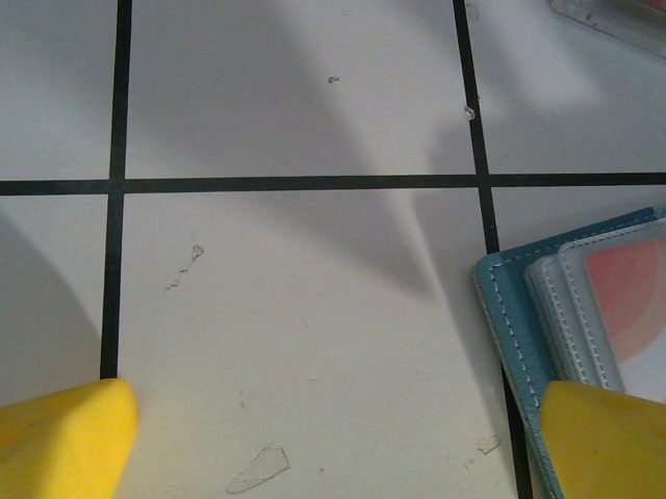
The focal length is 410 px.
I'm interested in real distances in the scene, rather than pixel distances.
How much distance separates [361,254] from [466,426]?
0.168 feet

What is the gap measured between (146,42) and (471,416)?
134 mm

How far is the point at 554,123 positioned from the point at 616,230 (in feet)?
0.12

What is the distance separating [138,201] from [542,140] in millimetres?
116

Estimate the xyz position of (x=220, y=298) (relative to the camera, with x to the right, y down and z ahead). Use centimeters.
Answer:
(-2.8, 1.2, 10.3)

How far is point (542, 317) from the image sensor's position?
102 millimetres

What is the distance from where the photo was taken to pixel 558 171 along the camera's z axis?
12.1 cm

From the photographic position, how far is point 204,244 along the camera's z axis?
0.10 metres

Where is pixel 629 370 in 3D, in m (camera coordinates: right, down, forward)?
(0.071, 0.028, 0.097)

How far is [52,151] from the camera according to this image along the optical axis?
10.5cm

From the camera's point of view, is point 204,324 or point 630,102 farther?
point 630,102

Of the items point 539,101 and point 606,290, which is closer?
point 606,290

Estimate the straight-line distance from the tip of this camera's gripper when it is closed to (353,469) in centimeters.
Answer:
1.9

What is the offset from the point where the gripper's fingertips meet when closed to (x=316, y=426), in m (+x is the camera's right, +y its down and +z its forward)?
(-0.005, 0.008, 0.006)

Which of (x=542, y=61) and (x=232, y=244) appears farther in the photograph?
(x=542, y=61)

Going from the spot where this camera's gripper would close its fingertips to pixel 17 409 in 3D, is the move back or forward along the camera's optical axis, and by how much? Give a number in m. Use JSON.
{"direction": "back", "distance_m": 0.018}

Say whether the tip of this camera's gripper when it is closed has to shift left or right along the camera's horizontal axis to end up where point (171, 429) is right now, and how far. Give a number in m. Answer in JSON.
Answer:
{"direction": "left", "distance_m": 0.039}

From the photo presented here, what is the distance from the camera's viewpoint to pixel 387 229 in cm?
11.1

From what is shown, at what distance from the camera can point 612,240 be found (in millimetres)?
103

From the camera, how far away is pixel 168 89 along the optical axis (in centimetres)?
11.2

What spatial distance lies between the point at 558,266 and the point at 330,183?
0.06 metres

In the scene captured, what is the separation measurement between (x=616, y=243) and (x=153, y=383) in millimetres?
119

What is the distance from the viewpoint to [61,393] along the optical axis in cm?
8.3

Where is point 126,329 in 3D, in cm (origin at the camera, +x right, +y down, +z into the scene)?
(-5.0, 1.9, 9.9)

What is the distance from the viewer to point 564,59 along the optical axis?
0.423 ft
